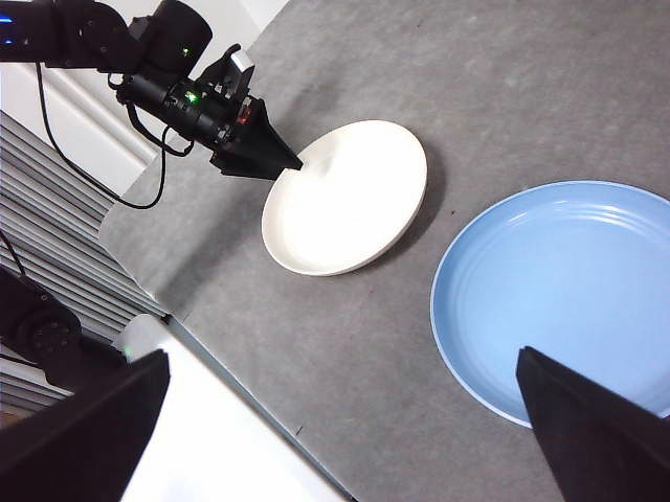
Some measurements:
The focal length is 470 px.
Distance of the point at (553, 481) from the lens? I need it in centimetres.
Estimated at 31.2 centimetres.
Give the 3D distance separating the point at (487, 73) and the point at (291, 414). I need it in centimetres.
That's roughly 41.4 centimetres.
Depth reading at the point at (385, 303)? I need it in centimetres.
Looks like 44.1 centimetres.
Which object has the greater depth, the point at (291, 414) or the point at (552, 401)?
The point at (291, 414) is deeper.
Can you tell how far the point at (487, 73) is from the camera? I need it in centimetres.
It's roughly 52.5 centimetres from the lens.
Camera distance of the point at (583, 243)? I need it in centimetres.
Maybe 37.4 centimetres.
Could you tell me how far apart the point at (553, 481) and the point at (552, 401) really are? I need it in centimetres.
Best guess: 25.6 centimetres.
